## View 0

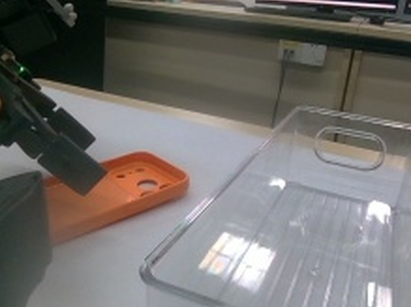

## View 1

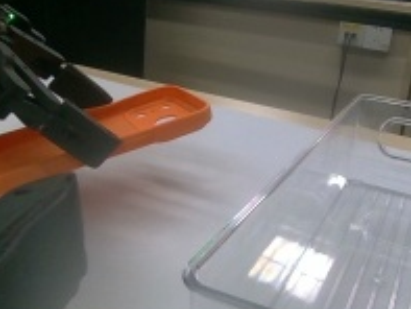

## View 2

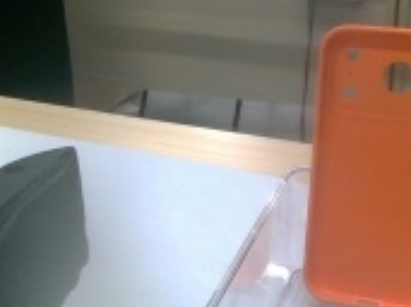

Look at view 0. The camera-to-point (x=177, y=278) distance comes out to 16.2 centimetres.
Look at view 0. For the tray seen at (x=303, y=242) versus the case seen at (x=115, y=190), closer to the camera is the tray.
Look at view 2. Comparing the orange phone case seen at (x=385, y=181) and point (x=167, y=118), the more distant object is point (x=167, y=118).
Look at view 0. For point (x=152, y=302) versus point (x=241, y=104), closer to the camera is point (x=152, y=302).
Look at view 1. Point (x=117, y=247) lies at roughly 27.9 centimetres from the camera.
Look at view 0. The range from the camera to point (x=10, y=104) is 24.1 centimetres.
